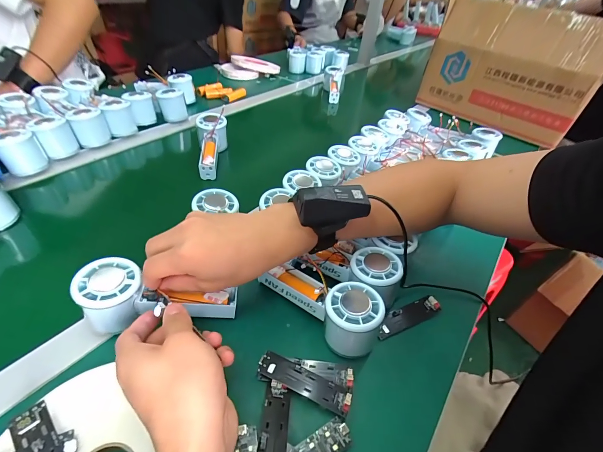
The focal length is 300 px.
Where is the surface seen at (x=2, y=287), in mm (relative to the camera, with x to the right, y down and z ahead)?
(-748, 155, 750)

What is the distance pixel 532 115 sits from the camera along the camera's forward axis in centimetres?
73.9

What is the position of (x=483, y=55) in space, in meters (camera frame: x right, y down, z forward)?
(0.466, -0.438, 0.768)

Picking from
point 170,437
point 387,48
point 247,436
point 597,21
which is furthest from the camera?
point 387,48

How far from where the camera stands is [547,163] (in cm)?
27.0

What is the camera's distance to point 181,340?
217mm

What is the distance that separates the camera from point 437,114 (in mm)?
869

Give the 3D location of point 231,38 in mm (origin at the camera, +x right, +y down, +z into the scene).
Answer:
(-286, -764, 1221)

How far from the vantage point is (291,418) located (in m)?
0.271

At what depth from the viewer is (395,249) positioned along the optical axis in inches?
14.07

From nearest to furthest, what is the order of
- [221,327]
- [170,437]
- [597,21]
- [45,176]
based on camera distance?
[170,437] → [221,327] → [45,176] → [597,21]

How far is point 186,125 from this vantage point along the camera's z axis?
677 mm

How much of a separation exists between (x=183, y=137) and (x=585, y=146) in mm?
680

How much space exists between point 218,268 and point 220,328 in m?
0.092

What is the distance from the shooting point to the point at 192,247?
10.01 inches

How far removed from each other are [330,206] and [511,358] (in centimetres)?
133.3

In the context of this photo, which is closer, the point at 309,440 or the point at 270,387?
the point at 309,440

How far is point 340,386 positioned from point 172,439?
15.9cm

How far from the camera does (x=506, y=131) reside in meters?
0.791

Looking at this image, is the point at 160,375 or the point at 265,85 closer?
the point at 160,375

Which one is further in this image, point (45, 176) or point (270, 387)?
point (45, 176)

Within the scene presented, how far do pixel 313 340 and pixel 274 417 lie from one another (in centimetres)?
8.6

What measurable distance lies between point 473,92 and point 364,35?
0.741 meters
